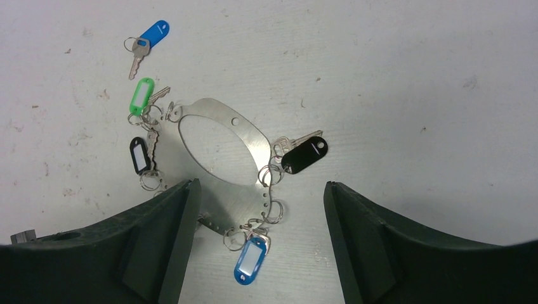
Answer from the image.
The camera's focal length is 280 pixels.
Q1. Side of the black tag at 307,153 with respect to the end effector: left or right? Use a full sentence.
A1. Compared with the jaws, the black tag at 307,153 is off to the right.

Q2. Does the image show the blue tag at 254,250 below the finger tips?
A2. Yes.

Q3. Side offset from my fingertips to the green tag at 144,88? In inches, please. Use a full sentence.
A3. Measured left/right from the fingertips, the green tag at 144,88 sits 5.7 inches to the left.

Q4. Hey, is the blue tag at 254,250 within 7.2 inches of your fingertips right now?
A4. Yes

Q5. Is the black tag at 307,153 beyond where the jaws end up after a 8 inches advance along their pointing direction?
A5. No

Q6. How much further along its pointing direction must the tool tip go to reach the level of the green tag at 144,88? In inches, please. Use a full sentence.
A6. The forward offset of the green tag at 144,88 from the gripper's fingertips along the tool axis is 7.5 inches.

